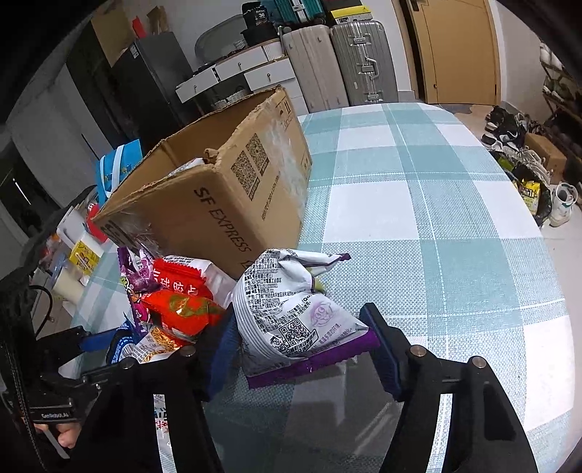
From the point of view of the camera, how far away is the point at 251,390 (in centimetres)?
13.5

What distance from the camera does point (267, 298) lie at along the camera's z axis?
109 mm

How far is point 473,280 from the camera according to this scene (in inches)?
5.14

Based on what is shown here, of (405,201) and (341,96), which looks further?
(341,96)

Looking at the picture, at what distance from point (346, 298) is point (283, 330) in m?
0.073

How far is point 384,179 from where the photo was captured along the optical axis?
22.7 centimetres

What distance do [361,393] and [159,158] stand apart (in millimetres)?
373

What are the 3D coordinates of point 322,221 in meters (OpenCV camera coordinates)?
(0.021, -0.029, 0.214)

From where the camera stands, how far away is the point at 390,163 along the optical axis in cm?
24.1

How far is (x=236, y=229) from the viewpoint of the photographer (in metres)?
0.132

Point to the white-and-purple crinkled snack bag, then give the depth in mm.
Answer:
[291,316], 104 mm

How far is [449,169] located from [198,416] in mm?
294

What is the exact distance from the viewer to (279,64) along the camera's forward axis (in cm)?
113.4

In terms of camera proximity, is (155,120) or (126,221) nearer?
(126,221)

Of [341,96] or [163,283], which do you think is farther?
[341,96]

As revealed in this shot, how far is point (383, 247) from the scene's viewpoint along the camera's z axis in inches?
6.92

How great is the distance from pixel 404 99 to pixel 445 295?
90.78 inches

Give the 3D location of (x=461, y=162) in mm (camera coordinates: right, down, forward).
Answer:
(199, -110, 208)
